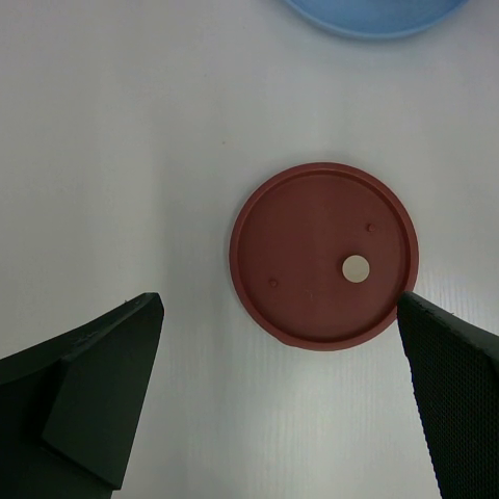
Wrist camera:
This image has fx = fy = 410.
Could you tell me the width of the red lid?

Roughly 14 cm.

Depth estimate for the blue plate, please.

Roughly 33 cm.

